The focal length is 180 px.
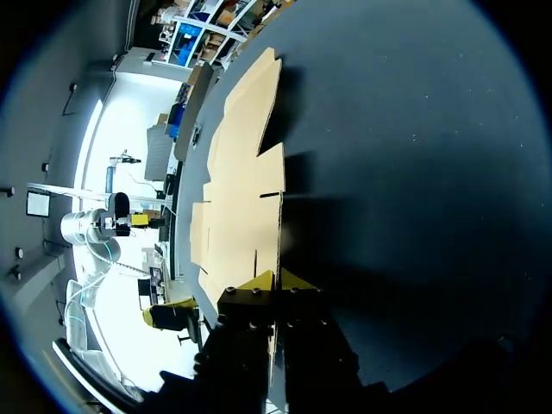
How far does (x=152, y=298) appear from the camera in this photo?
2338 mm

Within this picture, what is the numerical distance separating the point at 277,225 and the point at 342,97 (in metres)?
0.113

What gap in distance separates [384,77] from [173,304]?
9.882ft

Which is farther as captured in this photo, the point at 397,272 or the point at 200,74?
the point at 200,74

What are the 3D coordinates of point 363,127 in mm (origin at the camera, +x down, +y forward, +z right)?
(-53, 102, 56)

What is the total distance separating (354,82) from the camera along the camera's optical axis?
107 millimetres

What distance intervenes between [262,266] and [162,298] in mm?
3544

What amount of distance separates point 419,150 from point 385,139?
0.077 ft

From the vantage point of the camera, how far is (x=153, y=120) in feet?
8.176

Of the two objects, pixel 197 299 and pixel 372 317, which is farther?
pixel 197 299

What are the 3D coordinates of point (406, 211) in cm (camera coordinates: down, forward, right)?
(0.2, 7.8, 6.7)

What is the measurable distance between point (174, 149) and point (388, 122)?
5.947ft

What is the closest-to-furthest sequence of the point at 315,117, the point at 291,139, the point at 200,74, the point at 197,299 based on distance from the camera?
the point at 315,117 → the point at 291,139 → the point at 197,299 → the point at 200,74

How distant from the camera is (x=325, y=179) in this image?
125 millimetres

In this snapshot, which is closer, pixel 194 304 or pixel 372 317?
pixel 372 317

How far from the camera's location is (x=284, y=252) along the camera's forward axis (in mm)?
145

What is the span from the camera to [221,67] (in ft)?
8.858

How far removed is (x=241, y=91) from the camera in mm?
257

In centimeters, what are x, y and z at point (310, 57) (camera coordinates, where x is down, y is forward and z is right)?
(-16.6, 14.8, 3.5)

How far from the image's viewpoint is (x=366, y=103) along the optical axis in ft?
0.327

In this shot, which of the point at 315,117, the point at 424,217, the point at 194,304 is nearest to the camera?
the point at 424,217

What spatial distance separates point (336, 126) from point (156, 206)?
1734 mm

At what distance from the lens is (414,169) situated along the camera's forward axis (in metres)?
0.075
